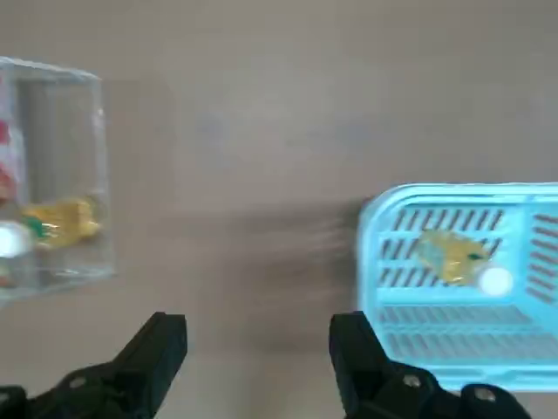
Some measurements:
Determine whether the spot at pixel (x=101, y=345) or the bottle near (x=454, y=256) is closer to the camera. The bottle near (x=454, y=256).
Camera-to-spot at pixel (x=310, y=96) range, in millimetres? 508 millimetres.
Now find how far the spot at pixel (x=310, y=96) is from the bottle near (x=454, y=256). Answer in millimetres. 303 millimetres.
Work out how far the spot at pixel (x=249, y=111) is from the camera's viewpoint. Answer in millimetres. 513 millimetres.
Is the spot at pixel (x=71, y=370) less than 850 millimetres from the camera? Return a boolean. True
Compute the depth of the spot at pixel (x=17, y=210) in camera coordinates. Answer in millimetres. 457 millimetres.
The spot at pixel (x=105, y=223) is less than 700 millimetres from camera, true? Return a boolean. True
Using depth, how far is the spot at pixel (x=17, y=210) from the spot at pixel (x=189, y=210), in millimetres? 230 millimetres.
